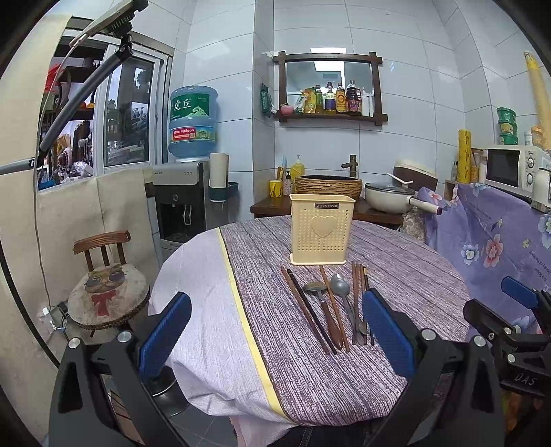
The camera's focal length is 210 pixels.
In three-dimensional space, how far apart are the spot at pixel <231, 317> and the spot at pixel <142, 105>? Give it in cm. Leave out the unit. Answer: 123.4
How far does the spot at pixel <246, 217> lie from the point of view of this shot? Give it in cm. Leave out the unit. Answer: 121.7
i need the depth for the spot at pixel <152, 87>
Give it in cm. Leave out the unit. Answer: 84.1
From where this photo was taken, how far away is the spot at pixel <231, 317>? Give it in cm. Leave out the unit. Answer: 31.5
